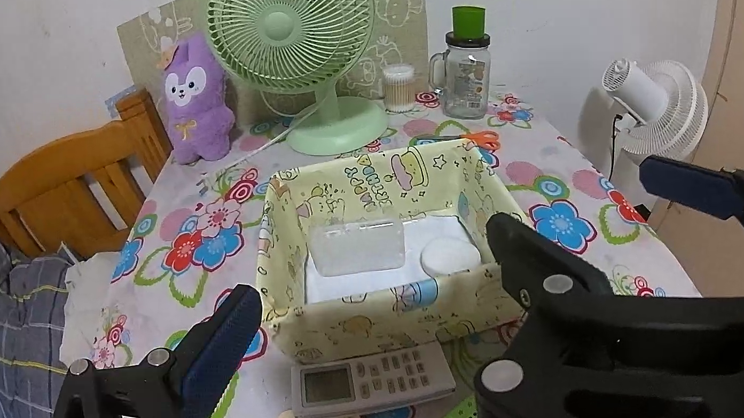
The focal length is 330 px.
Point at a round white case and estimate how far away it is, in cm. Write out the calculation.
Position in the image: (449, 257)
Edges: (420, 260), (476, 249)
Span in pixels = sqrt((476 - 420)^2 + (260 - 249)^2) = 57 px
Real span ≈ 5.4 cm
Depth = focal length * real span / span in pixels = 330 * 5.4 / 57 = 31.3 cm
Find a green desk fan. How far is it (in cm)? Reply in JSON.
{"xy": [293, 34], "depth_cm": 32.6}
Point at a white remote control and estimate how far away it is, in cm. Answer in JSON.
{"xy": [373, 379], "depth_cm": 21.3}
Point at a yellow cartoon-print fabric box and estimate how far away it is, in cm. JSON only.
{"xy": [392, 317], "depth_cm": 19.5}
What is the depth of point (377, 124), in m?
0.519
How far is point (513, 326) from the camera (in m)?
0.260
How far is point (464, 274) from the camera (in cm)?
19.3
